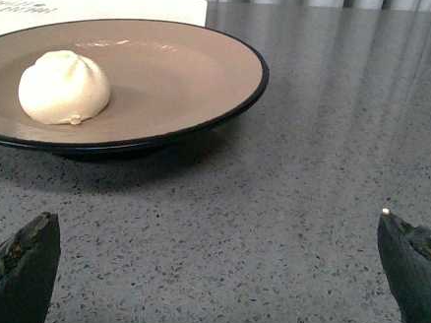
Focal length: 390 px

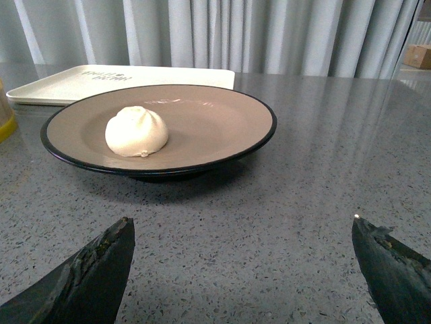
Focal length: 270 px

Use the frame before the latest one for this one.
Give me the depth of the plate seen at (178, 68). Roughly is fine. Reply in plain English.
Looks like 0.31m.
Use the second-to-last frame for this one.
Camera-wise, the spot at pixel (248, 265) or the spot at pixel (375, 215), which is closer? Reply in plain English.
The spot at pixel (248, 265).
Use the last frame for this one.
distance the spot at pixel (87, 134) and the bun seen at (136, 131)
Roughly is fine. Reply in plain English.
Best guess: 0.06m.
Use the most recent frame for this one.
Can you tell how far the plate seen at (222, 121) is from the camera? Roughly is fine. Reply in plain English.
Roughly 0.31m.
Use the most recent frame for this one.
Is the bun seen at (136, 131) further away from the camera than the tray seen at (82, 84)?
no
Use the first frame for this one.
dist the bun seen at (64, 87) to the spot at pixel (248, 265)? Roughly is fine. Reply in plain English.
Approximately 0.14m.
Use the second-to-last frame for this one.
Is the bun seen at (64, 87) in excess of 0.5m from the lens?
no
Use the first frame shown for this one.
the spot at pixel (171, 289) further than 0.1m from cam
yes
